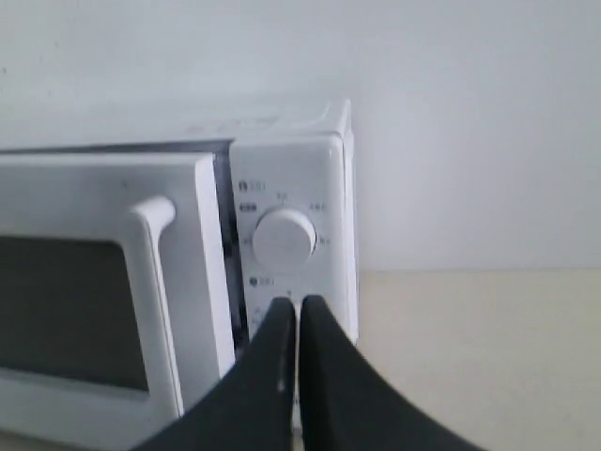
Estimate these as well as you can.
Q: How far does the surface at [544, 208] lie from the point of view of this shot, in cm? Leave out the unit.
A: 61.7
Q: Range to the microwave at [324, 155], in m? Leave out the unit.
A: 0.321
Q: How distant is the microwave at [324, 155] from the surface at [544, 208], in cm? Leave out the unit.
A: 42.7
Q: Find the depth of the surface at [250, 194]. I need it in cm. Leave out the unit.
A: 33.5
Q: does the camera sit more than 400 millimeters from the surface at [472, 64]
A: yes
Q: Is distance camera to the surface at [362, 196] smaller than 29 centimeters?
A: no
